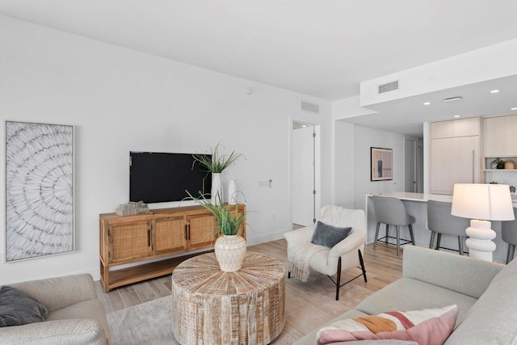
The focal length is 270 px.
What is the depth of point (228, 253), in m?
2.078
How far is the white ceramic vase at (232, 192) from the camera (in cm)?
383.4
